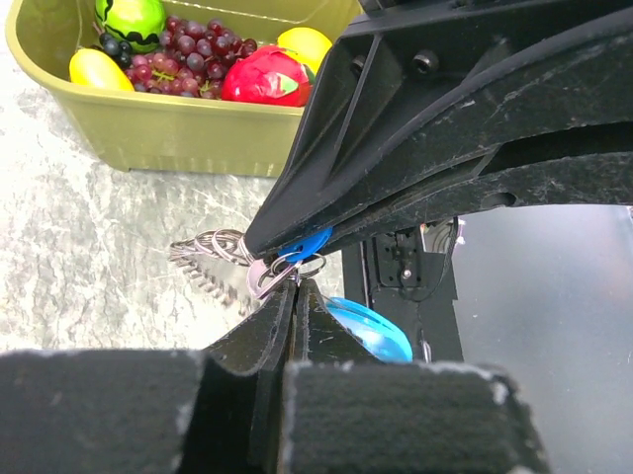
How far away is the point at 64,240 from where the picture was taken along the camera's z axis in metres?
0.434

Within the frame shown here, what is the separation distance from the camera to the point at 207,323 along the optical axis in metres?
0.437

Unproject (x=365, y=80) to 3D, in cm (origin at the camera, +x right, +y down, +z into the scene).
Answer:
(1.5, -4.6, 11.2)

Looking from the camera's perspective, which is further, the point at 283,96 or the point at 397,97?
the point at 283,96

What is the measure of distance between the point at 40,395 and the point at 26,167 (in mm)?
540

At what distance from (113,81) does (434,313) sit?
45.9 centimetres

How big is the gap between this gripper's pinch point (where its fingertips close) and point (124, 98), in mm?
278

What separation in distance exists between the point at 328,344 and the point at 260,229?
5.8cm

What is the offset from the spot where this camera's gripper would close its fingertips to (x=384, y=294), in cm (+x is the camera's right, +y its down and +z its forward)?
(9.5, 5.4, 35.0)

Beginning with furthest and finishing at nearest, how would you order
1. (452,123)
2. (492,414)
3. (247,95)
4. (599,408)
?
(599,408)
(247,95)
(452,123)
(492,414)

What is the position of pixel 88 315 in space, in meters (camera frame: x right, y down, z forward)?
(-0.243, 0.082, 0.411)

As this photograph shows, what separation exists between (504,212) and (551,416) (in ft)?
0.955

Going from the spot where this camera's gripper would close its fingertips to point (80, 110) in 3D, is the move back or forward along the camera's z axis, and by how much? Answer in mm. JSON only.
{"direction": "forward", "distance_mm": 202}

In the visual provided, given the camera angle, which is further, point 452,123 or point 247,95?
point 247,95

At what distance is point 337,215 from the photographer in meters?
0.113

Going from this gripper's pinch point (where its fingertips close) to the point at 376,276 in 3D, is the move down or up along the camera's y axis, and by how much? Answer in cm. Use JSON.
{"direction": "down", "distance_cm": 3.1}

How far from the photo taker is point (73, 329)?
403 millimetres

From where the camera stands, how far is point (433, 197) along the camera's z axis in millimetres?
104

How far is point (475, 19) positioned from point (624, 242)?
2.425 ft

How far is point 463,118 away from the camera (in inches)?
3.29

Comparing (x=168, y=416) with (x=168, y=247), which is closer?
(x=168, y=416)

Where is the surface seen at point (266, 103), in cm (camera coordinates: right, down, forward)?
(-5.7, -15.9, 44.9)

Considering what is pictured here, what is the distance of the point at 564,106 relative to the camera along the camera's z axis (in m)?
0.074

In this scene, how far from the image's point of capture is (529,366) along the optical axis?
1.677 ft

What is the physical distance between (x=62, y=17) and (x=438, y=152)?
0.508m

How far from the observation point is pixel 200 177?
0.504 metres

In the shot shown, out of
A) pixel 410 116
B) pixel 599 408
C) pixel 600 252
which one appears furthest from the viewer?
pixel 600 252
